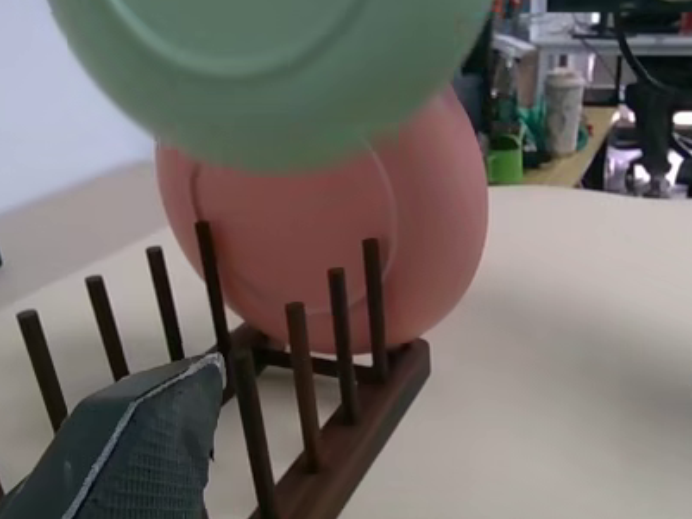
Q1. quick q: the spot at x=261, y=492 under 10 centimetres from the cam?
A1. nope

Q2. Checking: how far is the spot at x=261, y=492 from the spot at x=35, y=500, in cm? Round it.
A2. about 21 centimetres

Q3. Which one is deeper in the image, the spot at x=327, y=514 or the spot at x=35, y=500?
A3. the spot at x=327, y=514

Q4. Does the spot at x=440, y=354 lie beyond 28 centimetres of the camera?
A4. yep

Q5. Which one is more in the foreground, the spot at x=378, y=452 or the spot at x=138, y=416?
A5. the spot at x=138, y=416

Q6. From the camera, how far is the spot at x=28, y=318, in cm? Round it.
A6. about 29 centimetres

